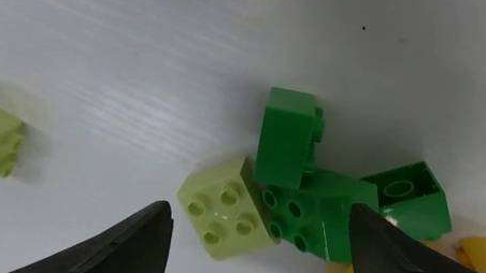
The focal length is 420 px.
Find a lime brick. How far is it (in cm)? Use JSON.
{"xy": [228, 207], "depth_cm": 18.4}
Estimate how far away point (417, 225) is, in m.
0.170
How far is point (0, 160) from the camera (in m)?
0.191
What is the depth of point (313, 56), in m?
0.177
